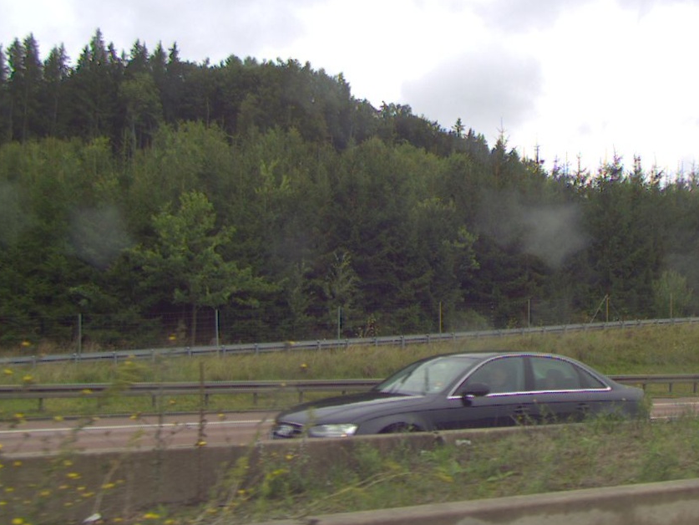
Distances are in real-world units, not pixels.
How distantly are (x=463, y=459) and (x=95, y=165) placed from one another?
3838 centimetres

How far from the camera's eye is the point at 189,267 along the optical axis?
35512 millimetres

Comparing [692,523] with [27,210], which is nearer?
[692,523]

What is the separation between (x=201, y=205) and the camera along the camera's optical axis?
3647 centimetres

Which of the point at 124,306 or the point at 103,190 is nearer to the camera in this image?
the point at 124,306

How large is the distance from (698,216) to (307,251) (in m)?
29.3

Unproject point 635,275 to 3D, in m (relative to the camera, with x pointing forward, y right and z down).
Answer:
(49.45, 17.39, 0.74)

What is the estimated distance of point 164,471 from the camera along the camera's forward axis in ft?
15.3

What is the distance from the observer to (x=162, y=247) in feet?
121

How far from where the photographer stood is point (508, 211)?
4520 centimetres

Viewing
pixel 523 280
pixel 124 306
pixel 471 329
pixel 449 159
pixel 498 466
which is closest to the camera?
pixel 498 466

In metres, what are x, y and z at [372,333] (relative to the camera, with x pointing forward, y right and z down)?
(34.30, 0.99, 2.88)

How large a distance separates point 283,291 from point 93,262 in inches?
335

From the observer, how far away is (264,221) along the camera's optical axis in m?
39.5

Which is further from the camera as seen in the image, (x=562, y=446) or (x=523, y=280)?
(x=523, y=280)

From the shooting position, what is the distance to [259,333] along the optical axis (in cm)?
3763

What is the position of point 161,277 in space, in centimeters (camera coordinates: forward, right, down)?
(3572, -805, 64)

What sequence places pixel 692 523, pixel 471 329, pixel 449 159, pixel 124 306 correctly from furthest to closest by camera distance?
pixel 449 159 > pixel 471 329 > pixel 124 306 > pixel 692 523

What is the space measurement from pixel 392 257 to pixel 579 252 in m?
13.4

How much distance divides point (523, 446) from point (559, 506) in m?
1.88

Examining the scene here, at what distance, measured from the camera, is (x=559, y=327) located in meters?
38.0

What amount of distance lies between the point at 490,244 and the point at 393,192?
21.0 ft

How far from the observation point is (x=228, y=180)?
39902 mm
